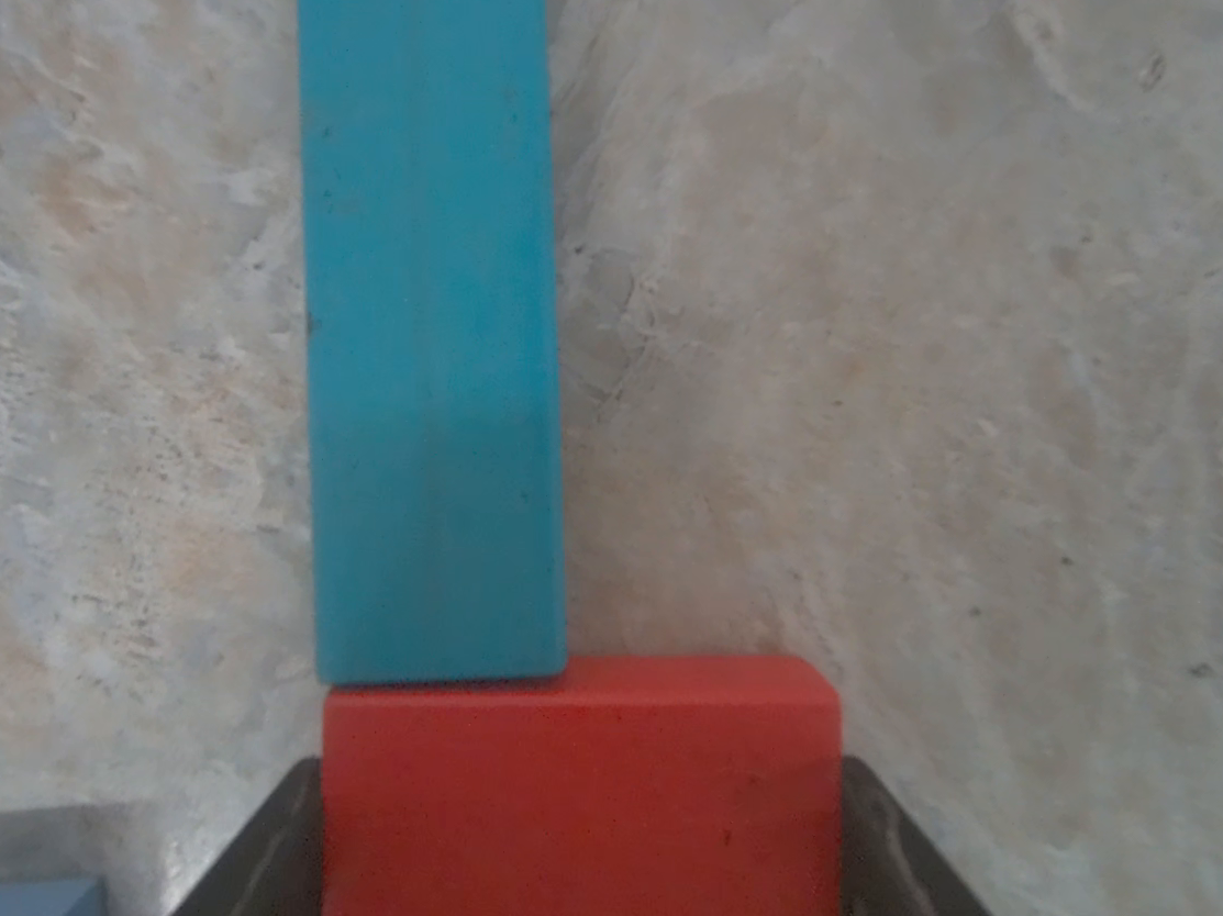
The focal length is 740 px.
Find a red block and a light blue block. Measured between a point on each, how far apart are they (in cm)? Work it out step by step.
Red block: at (593, 819), depth ≈ 8.4 cm
Light blue block: at (440, 587), depth ≈ 8.6 cm
Gap across the image ≈ 3.0 cm
Depth gap = 8.6 - 8.4 = 0.2 cm
Total distance = √(gap across the image² + depth gap²) = √(3.0² + 0.2²) = 3.0 cm
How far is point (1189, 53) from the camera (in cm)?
10.4
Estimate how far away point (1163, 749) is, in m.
0.102
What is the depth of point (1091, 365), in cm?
10.3
